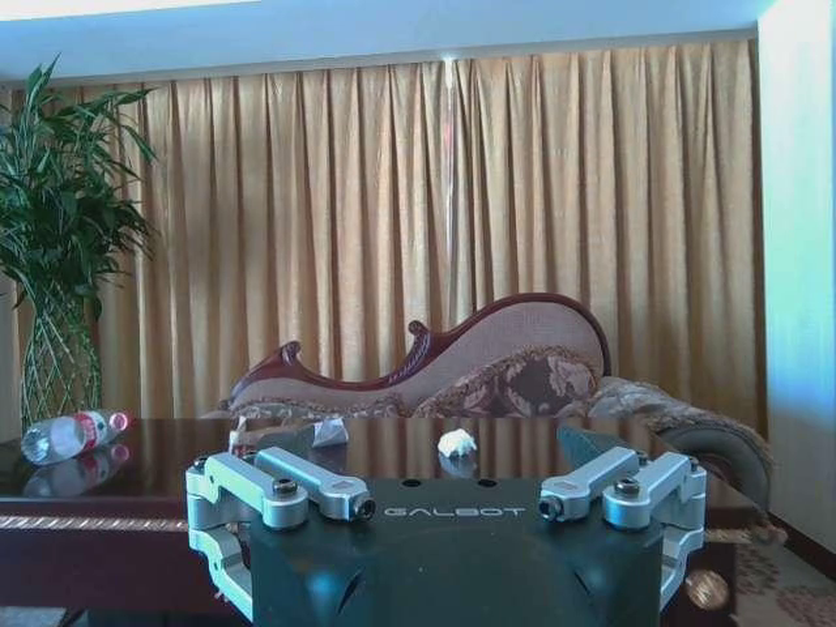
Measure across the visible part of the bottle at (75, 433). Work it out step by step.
Real size ≈ 6.6 cm
Edge pixels: (72, 414), (80, 454)
Size in the image = √((80 − 72)² + (454 − 414)²) = 41 px
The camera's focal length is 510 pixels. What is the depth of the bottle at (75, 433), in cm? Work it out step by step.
Distance from the camera = focal length × real size ÷ size in the image = 510 × 6.6 ÷ 41 = 82.1 cm
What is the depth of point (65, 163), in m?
2.352
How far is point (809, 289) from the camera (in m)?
1.947
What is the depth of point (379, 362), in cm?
281.3
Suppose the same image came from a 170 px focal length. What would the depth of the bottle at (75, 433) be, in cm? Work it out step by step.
Distance from the camera = focal length × real size ÷ size in the image = 170 × 6.6 ÷ 41 = 27.4 cm
